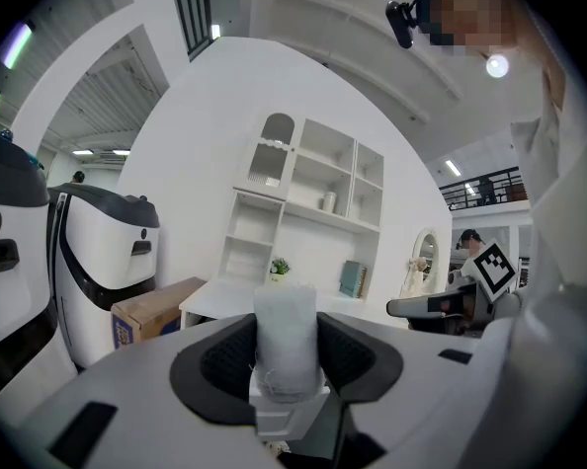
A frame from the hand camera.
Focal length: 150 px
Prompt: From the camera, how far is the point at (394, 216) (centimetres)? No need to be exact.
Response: 135 centimetres

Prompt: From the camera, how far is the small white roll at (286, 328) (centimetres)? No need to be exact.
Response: 9 centimetres

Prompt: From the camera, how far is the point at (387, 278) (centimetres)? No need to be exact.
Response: 129 centimetres

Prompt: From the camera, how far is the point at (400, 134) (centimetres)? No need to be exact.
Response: 156 centimetres

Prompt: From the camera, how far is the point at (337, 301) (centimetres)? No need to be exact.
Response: 85 centimetres

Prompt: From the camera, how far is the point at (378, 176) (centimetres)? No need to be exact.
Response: 108 centimetres

